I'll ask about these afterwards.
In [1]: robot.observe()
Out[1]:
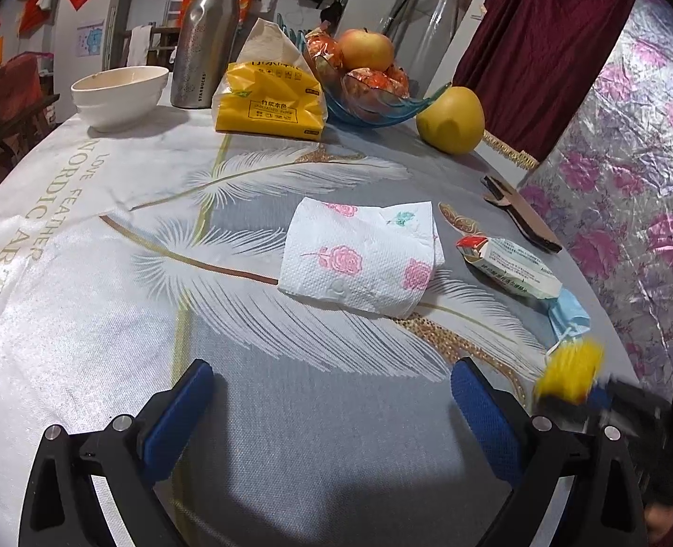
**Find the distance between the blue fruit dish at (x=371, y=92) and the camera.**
roughly 324 mm

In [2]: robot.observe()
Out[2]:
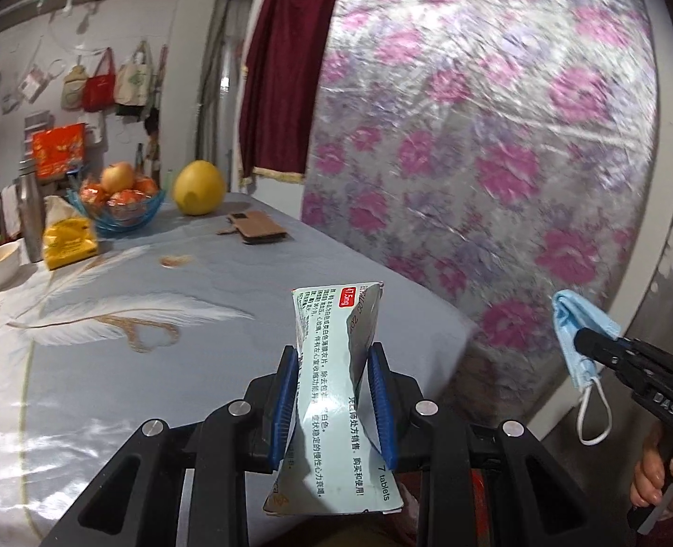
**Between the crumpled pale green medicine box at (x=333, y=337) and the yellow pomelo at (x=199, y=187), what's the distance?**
roughly 616 mm

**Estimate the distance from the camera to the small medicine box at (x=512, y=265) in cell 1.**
roughly 214 mm

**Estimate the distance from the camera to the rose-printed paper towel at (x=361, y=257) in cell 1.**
roughly 156 mm

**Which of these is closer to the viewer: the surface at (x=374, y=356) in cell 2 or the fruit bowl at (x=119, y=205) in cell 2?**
the surface at (x=374, y=356) in cell 2

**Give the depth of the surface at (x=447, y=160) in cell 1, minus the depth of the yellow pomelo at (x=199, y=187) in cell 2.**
-149 mm

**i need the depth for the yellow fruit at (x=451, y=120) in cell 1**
roughly 408 mm

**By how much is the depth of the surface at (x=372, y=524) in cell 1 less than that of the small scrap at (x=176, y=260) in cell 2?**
340 mm

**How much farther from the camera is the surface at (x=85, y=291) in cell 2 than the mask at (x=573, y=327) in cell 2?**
roughly 150 mm

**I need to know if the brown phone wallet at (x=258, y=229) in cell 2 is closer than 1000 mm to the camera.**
yes

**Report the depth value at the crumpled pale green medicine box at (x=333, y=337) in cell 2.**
roughly 108 mm

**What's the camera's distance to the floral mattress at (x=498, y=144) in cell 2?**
roughly 416 mm

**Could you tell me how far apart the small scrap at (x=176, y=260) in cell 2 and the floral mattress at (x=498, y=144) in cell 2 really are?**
roughly 587 mm

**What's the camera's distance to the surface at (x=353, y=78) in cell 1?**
roughly 315 mm

